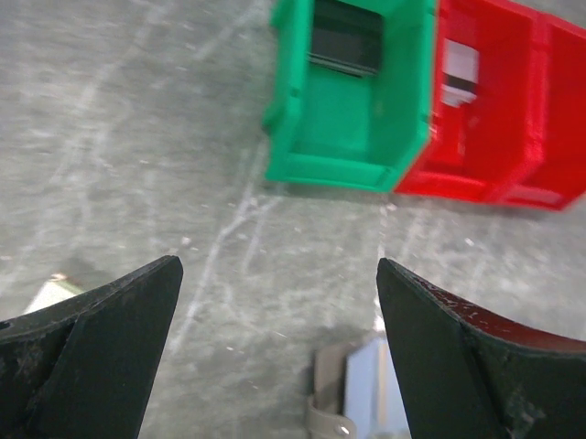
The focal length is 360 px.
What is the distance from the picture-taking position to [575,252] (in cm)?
46.8

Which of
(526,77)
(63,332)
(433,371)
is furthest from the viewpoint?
(526,77)

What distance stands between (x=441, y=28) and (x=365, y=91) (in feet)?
0.283

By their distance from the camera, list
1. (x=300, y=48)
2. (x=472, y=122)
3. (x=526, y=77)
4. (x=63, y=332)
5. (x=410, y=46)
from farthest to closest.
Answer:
1. (x=472, y=122)
2. (x=526, y=77)
3. (x=410, y=46)
4. (x=300, y=48)
5. (x=63, y=332)

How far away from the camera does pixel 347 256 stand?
35.1 centimetres

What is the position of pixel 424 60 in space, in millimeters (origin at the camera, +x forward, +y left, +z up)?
(288, -107, 130)

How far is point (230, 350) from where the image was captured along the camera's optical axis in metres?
0.313

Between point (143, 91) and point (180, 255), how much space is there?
0.137 m

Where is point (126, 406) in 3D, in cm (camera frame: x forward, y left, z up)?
(10.6, 4.9, -5.5)

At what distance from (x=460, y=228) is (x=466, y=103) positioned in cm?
13.9

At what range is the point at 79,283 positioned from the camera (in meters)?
0.261

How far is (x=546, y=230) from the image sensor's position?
449 mm

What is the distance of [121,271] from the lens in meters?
0.283

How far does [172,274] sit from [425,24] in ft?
0.922

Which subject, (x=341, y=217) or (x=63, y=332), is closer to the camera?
(x=63, y=332)

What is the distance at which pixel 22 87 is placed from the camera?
0.259m

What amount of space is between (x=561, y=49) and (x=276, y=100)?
1.054 ft

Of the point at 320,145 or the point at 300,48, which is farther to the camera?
the point at 320,145

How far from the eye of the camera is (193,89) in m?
0.300

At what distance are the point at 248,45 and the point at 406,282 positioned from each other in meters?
0.274

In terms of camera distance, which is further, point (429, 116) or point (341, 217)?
point (341, 217)

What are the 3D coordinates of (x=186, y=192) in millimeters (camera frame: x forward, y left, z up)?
(299, 88, 25)

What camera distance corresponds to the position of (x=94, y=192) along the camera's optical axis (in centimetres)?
27.6
